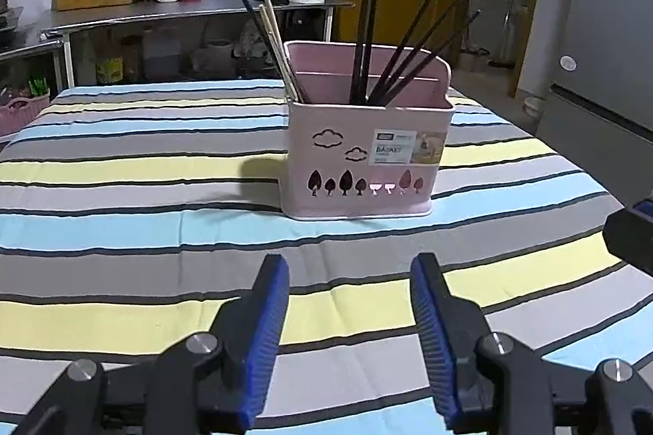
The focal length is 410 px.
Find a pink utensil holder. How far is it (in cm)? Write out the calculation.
Location: (354, 162)
Edges: (287, 129), (446, 135)
Size in pixels = sqrt((446 - 287)^2 + (135 - 129)^2) = 159 px
True size: about 13.9 cm
Distance = focal length * true size / size in pixels = 410 * 13.9 / 159 = 35.8 cm
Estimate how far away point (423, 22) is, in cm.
208.3
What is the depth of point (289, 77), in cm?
31.6
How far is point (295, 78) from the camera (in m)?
0.345
